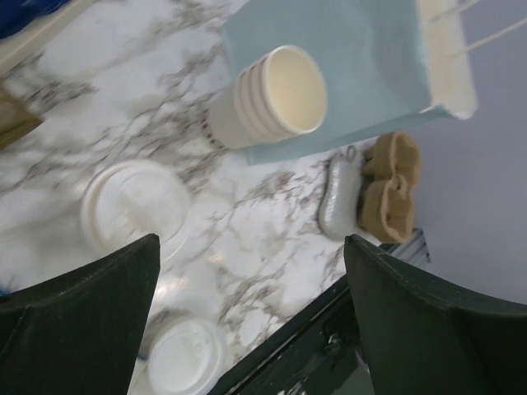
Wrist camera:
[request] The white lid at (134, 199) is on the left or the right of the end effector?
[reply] Left.
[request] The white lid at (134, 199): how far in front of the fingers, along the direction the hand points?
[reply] 3.3 in.
